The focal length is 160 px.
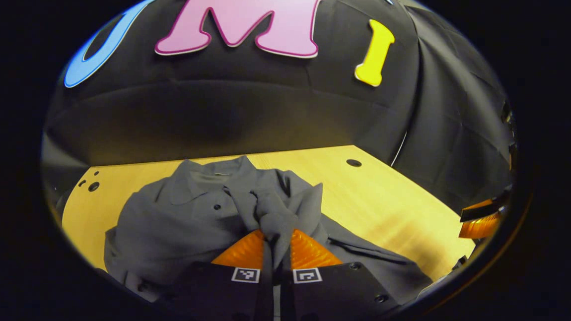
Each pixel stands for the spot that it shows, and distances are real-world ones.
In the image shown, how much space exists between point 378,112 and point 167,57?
762mm

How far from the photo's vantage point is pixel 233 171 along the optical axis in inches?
14.57

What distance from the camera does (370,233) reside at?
27.6 centimetres

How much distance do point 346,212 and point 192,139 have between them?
1.410ft

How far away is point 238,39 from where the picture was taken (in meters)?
0.223

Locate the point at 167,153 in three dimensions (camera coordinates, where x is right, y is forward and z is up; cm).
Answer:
(-32.5, 34.8, 2.0)

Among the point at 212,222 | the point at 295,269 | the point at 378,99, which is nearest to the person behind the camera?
the point at 295,269

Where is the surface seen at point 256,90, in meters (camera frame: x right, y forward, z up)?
(-0.066, 0.330, 0.184)

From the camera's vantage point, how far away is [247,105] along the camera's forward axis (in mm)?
353

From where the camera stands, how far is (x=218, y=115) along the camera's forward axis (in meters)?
0.344

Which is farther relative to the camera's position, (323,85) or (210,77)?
(323,85)

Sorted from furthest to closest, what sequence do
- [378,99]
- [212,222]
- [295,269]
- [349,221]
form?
1. [378,99]
2. [349,221]
3. [212,222]
4. [295,269]

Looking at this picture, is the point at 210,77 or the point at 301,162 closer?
the point at 210,77

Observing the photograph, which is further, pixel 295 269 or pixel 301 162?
pixel 301 162

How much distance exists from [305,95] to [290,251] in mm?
403

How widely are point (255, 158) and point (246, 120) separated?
13.5 centimetres

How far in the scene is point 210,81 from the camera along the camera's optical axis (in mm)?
278

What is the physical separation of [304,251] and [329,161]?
1.476 ft

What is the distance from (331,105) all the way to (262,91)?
0.743 feet

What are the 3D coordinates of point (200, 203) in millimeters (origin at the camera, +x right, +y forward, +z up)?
(-173, 281, -101)

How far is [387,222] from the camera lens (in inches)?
12.28

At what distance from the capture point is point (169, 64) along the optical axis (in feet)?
0.655

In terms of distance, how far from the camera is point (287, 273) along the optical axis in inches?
2.79
